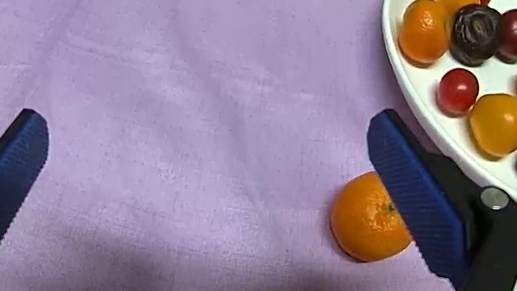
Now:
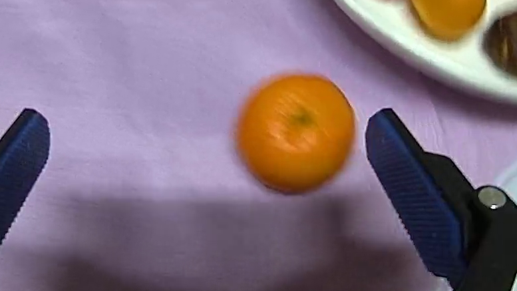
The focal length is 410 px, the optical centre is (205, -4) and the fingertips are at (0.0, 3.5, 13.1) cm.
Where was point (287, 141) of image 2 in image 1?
[377, 222]
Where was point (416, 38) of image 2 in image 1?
[470, 154]
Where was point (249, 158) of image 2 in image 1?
[340, 231]
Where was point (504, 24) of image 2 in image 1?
out of view
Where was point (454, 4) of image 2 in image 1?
[503, 132]
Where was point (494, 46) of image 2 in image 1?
out of view
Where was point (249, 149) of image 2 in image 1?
[342, 225]
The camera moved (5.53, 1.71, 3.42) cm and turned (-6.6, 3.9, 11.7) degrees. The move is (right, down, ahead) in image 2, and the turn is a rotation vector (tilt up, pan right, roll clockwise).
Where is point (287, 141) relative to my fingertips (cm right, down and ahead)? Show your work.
Same point in image 1: (377, 222)
Lens distortion: too large to triangulate
Estimated depth ≈ 13.0 cm
Right of the camera ≈ 2.8 cm
Down from the camera ≈ 4.9 cm
Offset = (right, down, depth) − fingertips = (2.8, 4.9, 13.0) − (0.0, 3.5, 13.1) = (2.8, 1.4, -0.1) cm
Would the fingertips close on that exact spot? maybe
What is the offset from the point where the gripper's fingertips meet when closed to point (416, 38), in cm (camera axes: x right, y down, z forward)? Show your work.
Same point in image 1: (470, 154)
Lens distortion: too large to triangulate
Estimated depth ≈ 18.3 cm
Right of the camera ≈ 10.4 cm
Down from the camera ≈ 2.1 cm
Offset = (right, down, depth) − fingertips = (10.4, 2.1, 18.3) − (0.0, 3.5, 13.1) = (10.4, -1.4, 5.2) cm
Would the fingertips close on that exact spot? no
